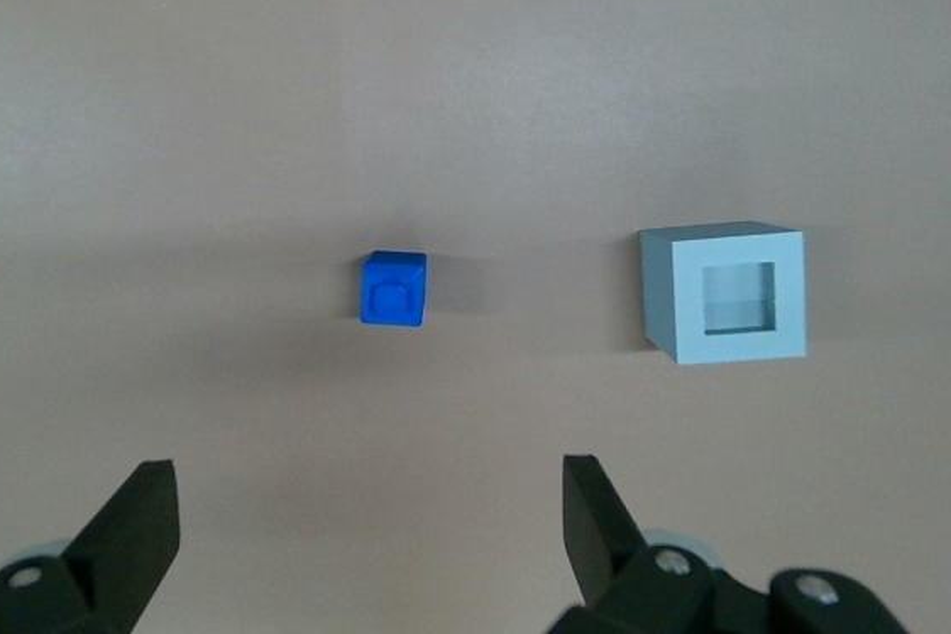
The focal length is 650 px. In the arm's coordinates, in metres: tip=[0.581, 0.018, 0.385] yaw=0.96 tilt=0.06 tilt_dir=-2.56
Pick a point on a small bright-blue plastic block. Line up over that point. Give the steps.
Small bright-blue plastic block: pixel (393, 278)
Going straight down, the gripper lands at: (436, 243)
Gap right in the picture ≈ -0.029 m
Gap up in the picture ≈ -0.016 m
Picture right, in the arm's axes = (cos(yaw), sin(yaw)) = (cos(0.96), sin(0.96)) = (0.574, 0.819)
Picture up, in the arm's axes = (-sin(yaw), cos(yaw)) = (-0.819, 0.574)
Move = gap right × picture right + gap up × picture up = -0.029 × (0.574, 0.819) + (-0.016) × (-0.819, 0.574) = (-0.004, -0.033) m
Target = tip + move = (0.581, 0.018) + (-0.004, -0.033) = (0.577, -0.015) m
Length of the move = √((-0.004)² + (-0.033)²) = 0.033 m
Lined up to begin with (within 0.02 m)? 0.033 ≥ 0.02, so no
